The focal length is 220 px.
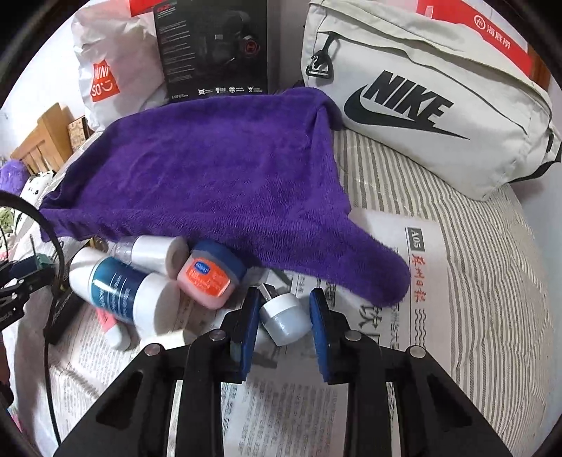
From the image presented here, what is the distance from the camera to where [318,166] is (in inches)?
6.12

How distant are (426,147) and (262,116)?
0.649 ft

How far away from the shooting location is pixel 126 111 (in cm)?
28.5

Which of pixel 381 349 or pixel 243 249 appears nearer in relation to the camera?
pixel 381 349

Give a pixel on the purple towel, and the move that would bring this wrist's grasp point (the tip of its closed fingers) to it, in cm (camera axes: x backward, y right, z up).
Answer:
[211, 169], offset (-6.1, -7.2, 10.3)

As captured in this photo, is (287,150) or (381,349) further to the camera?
(287,150)

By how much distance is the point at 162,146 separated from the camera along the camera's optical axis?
0.731 feet

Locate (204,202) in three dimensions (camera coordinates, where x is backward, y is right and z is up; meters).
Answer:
(-0.166, -0.066, 0.030)

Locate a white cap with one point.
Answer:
[155, 251]

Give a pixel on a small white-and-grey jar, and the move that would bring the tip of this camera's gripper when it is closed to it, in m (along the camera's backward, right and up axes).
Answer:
(286,318), offset (0.030, -0.001, -0.001)

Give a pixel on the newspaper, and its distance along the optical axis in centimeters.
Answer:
[393,316], 11.7 centimeters

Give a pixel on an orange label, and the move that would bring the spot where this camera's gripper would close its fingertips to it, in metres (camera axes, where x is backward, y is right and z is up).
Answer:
[206, 278], offset (0.015, -0.046, 0.015)

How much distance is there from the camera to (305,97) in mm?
218

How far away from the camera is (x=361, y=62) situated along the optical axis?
0.17 metres

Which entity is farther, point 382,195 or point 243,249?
point 382,195

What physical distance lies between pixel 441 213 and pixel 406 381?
17.9 cm

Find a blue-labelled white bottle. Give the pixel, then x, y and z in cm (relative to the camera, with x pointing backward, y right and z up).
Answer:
[116, 285], at (-8.9, -9.2, -2.5)

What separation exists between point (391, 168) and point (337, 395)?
0.703ft

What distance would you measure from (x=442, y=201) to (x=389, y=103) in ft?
0.39

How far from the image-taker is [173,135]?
0.776 feet

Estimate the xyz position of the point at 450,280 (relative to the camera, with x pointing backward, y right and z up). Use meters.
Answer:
(-0.123, 0.120, -0.030)

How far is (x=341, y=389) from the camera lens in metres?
0.10

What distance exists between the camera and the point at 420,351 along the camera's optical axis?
60 mm
